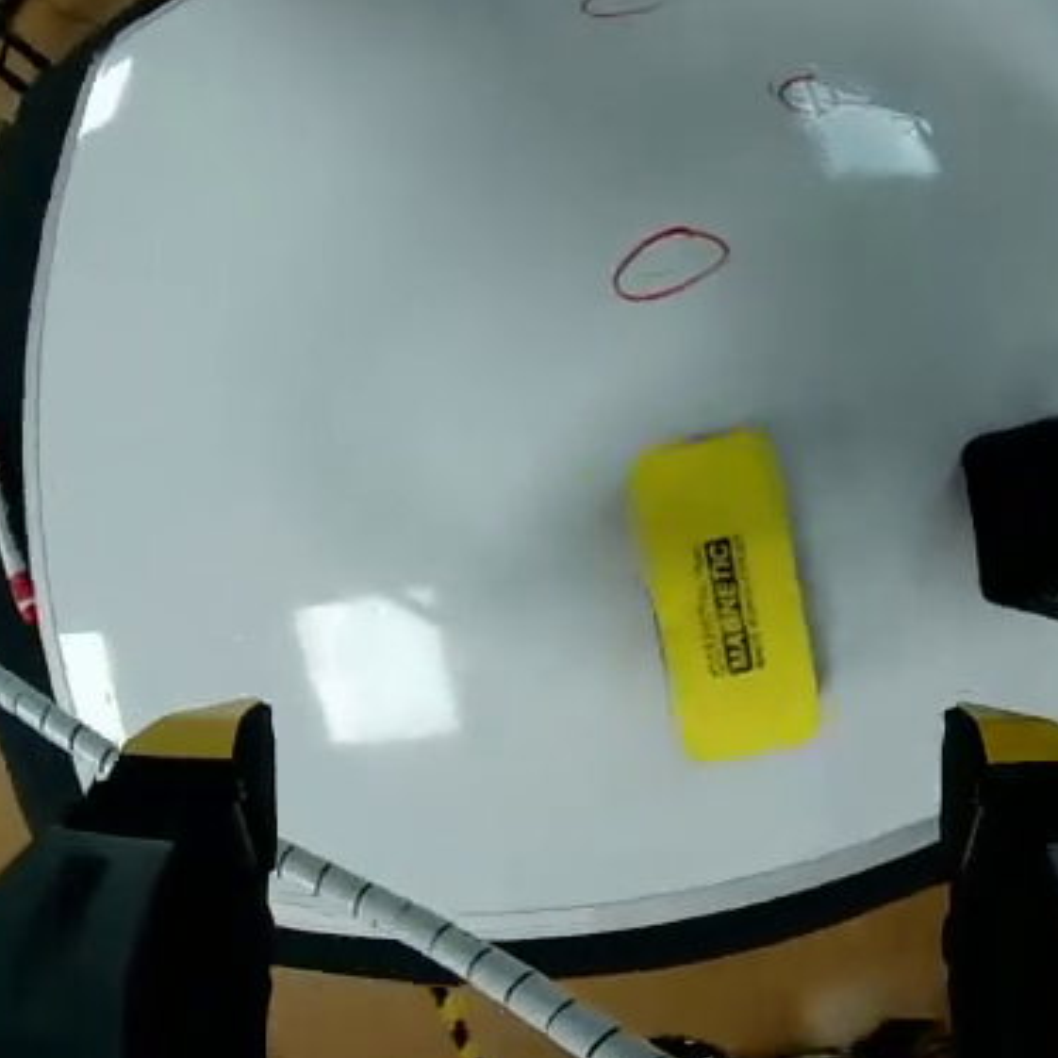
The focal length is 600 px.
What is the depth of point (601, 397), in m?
0.221
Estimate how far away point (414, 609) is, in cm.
21.4
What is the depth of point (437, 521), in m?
0.217
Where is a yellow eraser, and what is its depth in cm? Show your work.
Pixel: (711, 513)
Endpoints: (659, 610), (797, 581)
Apparent span = √((797 − 659)² + (610 − 581)²) = 141 px
True span ≈ 4.7 cm
Distance from the camera = focal length × true span ÷ apparent span = 600 × 4.7 ÷ 141 = 20.0 cm
